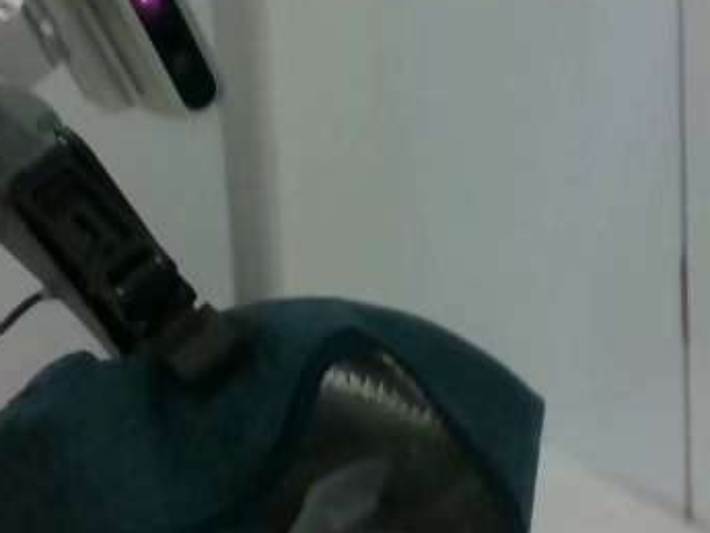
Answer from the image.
Q1. Which one is more distant from the lens: pixel x=46, y=462 or pixel x=303, y=93?
A1. Ranking pixel x=46, y=462 and pixel x=303, y=93 by depth, the farther comes out as pixel x=303, y=93.

Q2. Checking: how far is pixel x=27, y=521 from pixel x=105, y=202?
A2. Pixel x=27, y=521 and pixel x=105, y=202 are 9.3 cm apart.

Q3. What distance separates pixel x=387, y=54 from the camera?
A3. Seen from the camera, pixel x=387, y=54 lies at a depth of 92.7 cm.

Q4. pixel x=105, y=202 vs pixel x=577, y=414, which is further away
A4. Between pixel x=105, y=202 and pixel x=577, y=414, the greater distance from the camera belongs to pixel x=577, y=414.

Q5. Distance of pixel x=233, y=324 from the lens?
A5. The distance between the camera and pixel x=233, y=324 comes out to 32.2 cm.

